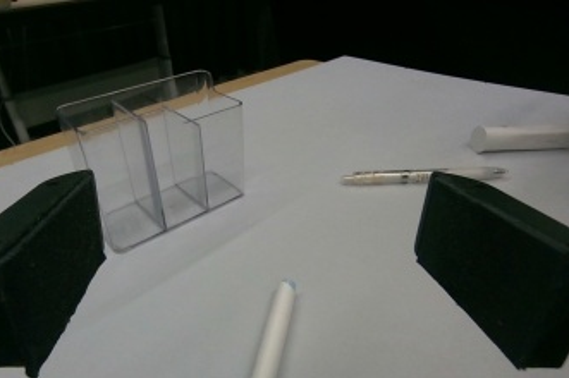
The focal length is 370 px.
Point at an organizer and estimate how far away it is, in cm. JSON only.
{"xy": [157, 131], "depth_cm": 25.5}
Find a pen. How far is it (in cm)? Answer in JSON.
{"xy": [382, 176], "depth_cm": 34.0}
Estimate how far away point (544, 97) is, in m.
0.49
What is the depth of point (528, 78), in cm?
61.7
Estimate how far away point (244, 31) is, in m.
2.76
